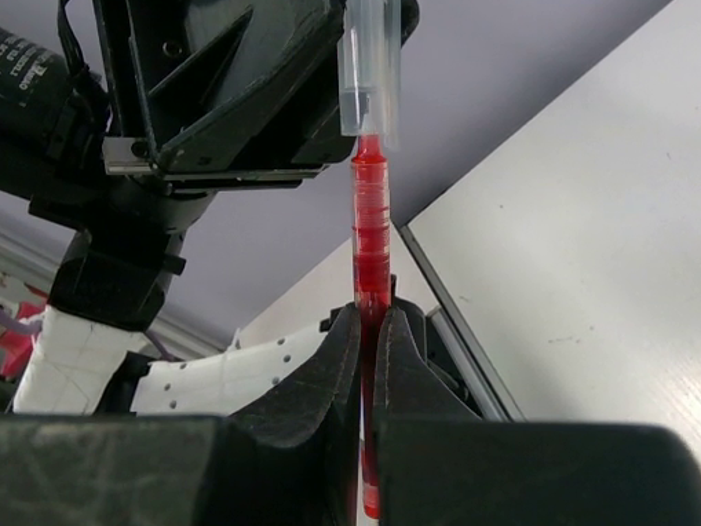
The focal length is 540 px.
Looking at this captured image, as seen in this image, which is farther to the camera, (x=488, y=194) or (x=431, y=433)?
(x=488, y=194)

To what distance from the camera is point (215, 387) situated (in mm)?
443

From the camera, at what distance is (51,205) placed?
0.268 meters

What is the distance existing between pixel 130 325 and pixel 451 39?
1.495ft

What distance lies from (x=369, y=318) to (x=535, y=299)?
15.29 inches

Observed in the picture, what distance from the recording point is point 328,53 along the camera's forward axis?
13.0 cm

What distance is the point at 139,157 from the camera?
0.576 feet

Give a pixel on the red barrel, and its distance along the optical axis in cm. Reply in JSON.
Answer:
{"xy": [371, 237], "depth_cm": 13.7}

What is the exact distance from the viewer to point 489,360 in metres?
0.489

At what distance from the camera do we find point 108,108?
0.250 m

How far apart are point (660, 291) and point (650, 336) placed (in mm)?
40

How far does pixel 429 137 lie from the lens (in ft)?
2.149

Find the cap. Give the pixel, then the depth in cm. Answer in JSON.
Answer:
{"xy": [368, 57], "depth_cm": 12.2}

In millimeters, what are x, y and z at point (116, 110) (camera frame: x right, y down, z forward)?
(-78, -51, 187)

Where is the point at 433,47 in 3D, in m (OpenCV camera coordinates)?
(0.092, -0.240, 0.592)

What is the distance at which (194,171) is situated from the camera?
6.92 inches

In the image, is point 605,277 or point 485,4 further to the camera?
point 485,4

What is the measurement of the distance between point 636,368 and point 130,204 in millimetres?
366

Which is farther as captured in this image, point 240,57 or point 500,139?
point 500,139
